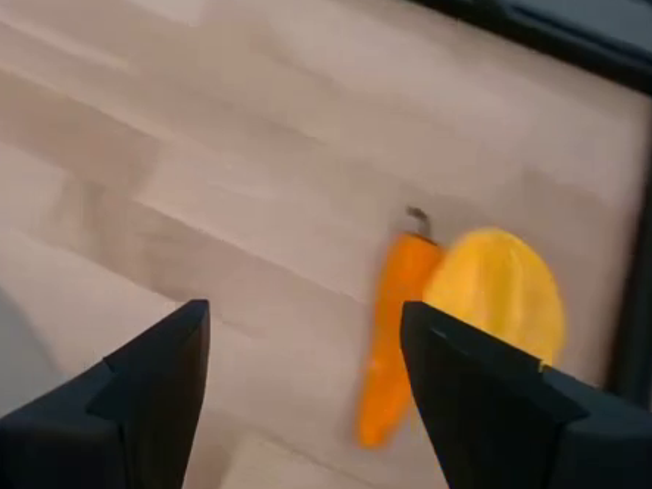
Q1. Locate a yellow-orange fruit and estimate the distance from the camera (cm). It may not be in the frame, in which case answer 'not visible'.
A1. <502, 299>, 25.5cm

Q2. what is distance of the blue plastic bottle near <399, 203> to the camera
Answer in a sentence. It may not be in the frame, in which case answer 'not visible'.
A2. not visible

